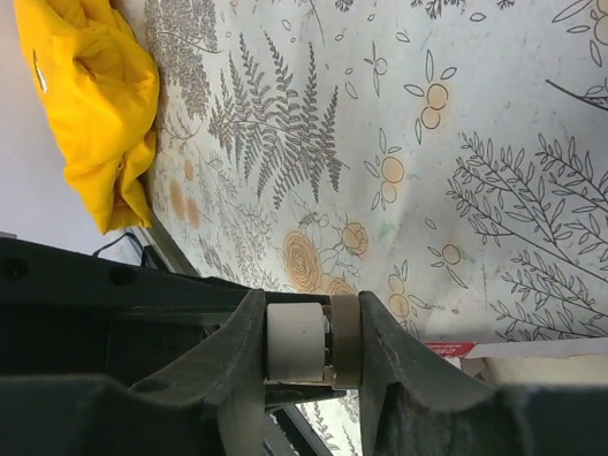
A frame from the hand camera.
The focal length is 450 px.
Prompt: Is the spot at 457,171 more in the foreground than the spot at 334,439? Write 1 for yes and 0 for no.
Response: 1

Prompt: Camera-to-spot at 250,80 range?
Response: 10.7 in.

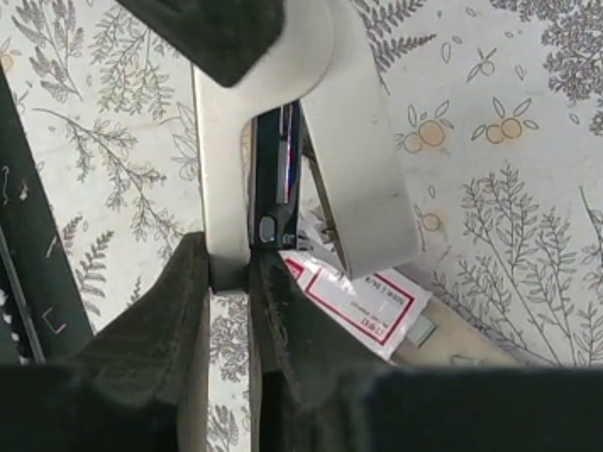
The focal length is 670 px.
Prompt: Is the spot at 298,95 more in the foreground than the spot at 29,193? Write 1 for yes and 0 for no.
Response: 1

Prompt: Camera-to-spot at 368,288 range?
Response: 12.0 in.

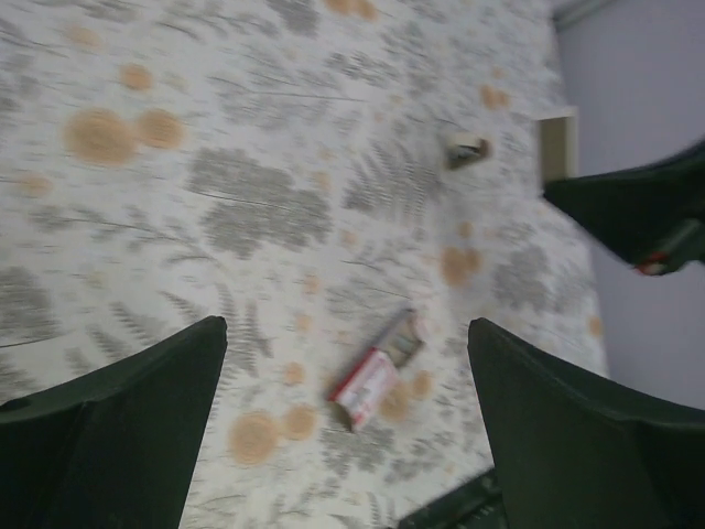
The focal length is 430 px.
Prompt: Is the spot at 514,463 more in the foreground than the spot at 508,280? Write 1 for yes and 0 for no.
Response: 1

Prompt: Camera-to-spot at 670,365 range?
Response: 27.7 in.

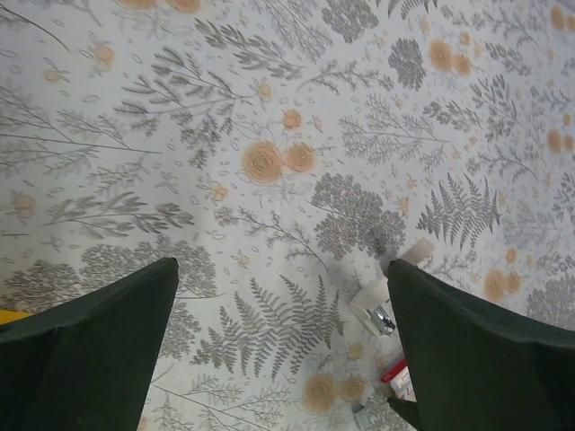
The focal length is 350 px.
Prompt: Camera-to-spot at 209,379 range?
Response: 12.0 in.

